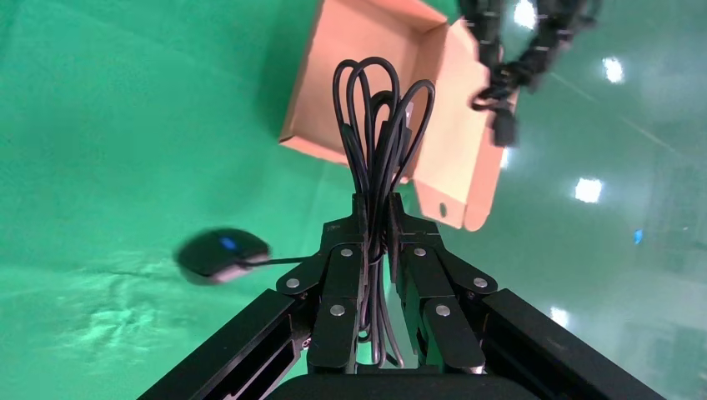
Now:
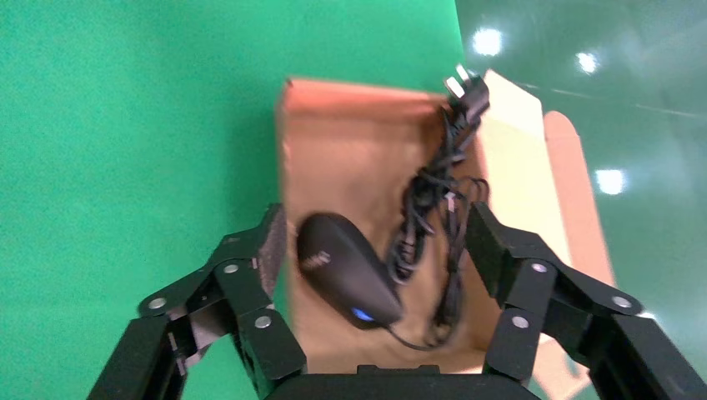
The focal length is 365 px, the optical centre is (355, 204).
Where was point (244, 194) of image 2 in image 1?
[290, 27]
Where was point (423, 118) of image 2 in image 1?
[419, 23]
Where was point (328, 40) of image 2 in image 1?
out of view
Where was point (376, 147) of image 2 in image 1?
[382, 30]
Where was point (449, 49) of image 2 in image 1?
out of view
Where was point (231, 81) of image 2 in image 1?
out of view
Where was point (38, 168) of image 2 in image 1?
out of view
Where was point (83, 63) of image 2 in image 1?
out of view
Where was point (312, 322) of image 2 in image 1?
[308, 119]
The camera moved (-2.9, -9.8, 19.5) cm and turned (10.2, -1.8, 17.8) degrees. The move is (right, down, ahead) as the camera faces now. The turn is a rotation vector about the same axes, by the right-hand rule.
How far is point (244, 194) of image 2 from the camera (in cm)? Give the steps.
In image 1: (290, 27)
Lens distortion: small
Corrected for the turn = (290, 27) rotated by (-10.2, 1.8, -17.8) degrees = (267, 126)
Parallax in y = 126 - 194 = -68 px
Pixels from centre = 126 - 204 = -78 px
Depth = (focal length * move down - pixels from centre * move ahead) / parallax = (365 * (-9.8) - (-78) * 19.5) / (-68) = (-3577 - (-1521)) / (-68) = -2056 / (-68) = 30.2 cm
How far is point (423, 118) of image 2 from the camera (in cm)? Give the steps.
In image 1: (419, 23)
Lens distortion: small
Corrected for the turn = (419, 23) rotated by (-10.2, 1.8, -17.8) degrees = (381, 85)
Parallax in x = 381 - 423 = -42 px
Pixels from centre = 381 - 355 = 26 px
Depth = (focal length * move right - pixels from centre * move ahead) / parallax = (365 * (-2.9) - 26 * 19.5) / (-42) = (-1058.5 - 507) / (-42) = -1565.5 / (-42) = 37.3 cm
